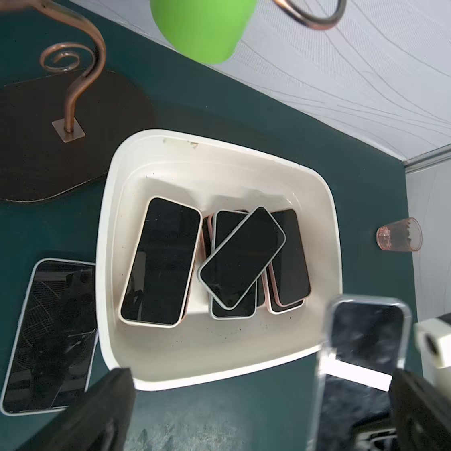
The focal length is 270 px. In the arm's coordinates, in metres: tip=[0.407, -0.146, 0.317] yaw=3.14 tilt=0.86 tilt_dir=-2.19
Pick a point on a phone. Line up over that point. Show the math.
Phone: pixel (56, 333)
Going straight down, the gripper lands at: (133, 320)
Offset right in the image ~ -0.072 m
Offset up in the image ~ -0.012 m
Image right, in the arm's axes = (cos(yaw), sin(yaw)) = (cos(3.14), sin(3.14)) = (-1.000, 0.002)
Image up, in the arm's axes = (-sin(yaw), cos(yaw)) = (-0.002, -1.000)
Move = offset right * image right + offset up * image up = -0.072 * (-1.000, 0.002) + (-0.012) * (-0.002, -1.000) = (0.072, 0.012) m
New position = tip + move = (0.407, -0.146) + (0.072, 0.012) = (0.479, -0.134) m
Distance to move = sqrt(0.072**2 + 0.012**2) = 0.073 m
Lined up before the move (within 0.02 m)? 0.073 >= 0.02, so no
